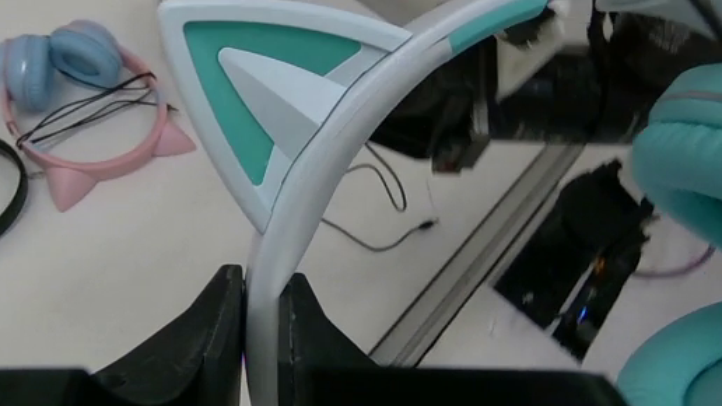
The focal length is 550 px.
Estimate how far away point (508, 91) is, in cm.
27.3
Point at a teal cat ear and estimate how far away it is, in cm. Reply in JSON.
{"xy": [262, 66], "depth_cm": 10.9}
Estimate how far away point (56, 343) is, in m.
0.504
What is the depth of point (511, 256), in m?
0.642
